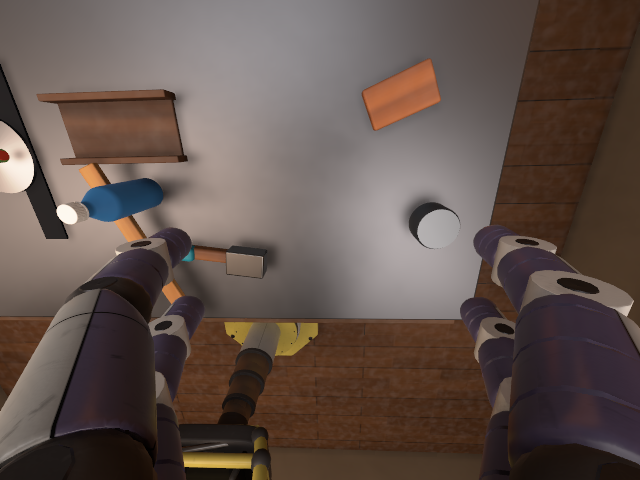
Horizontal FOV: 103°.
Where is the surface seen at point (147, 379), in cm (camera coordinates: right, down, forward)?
(-4.8, 3.9, 7.1)

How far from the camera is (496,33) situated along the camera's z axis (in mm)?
416

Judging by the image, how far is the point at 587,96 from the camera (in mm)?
1088

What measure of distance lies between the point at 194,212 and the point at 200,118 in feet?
0.614

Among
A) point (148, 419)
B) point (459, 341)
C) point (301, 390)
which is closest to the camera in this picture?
point (148, 419)

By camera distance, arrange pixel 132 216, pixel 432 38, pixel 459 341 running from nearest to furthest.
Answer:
pixel 432 38, pixel 132 216, pixel 459 341

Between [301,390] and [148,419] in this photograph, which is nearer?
[148,419]

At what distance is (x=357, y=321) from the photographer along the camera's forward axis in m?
0.699

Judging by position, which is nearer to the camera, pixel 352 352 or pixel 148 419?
pixel 148 419

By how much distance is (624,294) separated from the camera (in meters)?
0.090

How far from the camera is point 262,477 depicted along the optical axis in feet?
2.127

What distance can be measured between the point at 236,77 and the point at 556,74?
134.9 cm

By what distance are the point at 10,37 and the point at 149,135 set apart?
269mm

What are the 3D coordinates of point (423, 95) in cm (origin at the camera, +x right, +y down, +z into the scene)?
(17.5, -24.5, 43.2)

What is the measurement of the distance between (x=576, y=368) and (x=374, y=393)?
1.995 meters

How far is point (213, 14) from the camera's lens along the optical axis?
423 millimetres

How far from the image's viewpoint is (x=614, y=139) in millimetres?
1085

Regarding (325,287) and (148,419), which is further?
(325,287)

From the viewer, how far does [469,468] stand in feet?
6.021

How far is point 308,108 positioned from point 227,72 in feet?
0.505

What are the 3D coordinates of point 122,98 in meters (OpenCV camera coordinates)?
(-0.342, -0.245, 0.443)

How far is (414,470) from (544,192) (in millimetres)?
2016

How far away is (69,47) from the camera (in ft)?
1.471
